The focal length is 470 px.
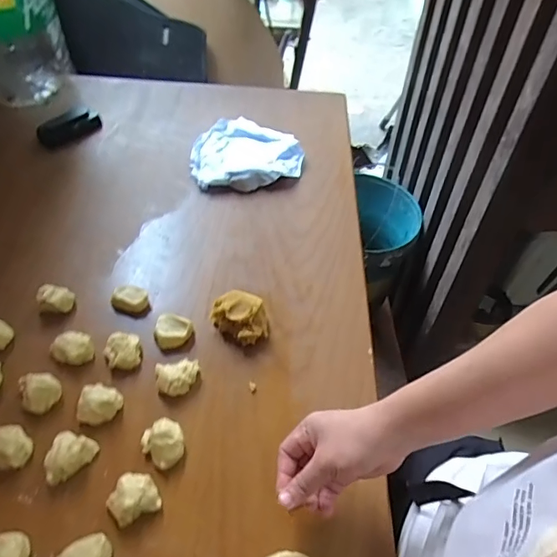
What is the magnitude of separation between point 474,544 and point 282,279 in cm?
41.5

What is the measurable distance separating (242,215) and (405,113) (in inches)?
36.28

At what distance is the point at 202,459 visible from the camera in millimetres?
517

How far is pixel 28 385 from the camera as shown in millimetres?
531

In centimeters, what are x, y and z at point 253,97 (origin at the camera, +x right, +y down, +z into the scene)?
(-4.8, -34.9, 90.9)

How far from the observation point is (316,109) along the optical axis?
0.892m

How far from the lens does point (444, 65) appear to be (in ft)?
3.697

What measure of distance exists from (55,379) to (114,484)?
0.143 meters

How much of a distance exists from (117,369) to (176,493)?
164 millimetres

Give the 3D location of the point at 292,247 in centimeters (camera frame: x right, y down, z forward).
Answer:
(2.1, -4.7, 71.3)

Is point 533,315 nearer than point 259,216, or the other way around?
point 533,315

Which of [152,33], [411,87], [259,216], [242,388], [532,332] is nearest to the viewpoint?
[532,332]

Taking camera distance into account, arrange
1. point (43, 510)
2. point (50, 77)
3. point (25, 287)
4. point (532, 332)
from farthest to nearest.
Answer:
point (50, 77) > point (25, 287) > point (43, 510) > point (532, 332)

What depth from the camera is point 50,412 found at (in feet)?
1.767

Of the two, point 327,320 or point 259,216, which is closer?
point 327,320

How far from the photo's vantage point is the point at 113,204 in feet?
2.316

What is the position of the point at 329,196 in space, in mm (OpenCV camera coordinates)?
(82, -133, 768)

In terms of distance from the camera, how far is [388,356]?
4.275 ft

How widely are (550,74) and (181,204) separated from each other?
609 millimetres

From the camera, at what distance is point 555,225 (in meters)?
1.010

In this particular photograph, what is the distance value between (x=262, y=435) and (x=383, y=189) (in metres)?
0.923

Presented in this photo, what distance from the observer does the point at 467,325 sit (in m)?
1.333

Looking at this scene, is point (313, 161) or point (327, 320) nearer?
point (327, 320)
